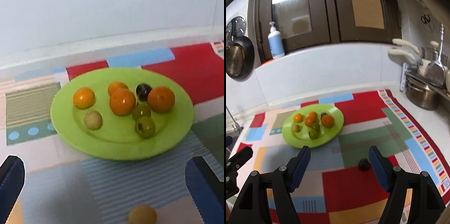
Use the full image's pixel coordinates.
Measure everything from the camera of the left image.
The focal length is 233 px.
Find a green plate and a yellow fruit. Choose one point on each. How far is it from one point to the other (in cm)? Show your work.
Green plate: pixel (177, 129), depth ~ 30.7 cm
Yellow fruit: pixel (141, 217), depth ~ 20.2 cm
Difference across the image ~ 9.6 cm
Depth difference = 30.7 - 20.2 = 10.5 cm
Distance = sqrt(difference across the image**2 + depth difference**2) = sqrt(9.6**2 + 10.5**2) = 14.2 cm
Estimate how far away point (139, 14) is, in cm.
46.9
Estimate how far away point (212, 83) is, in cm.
42.5
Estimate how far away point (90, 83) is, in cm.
41.1
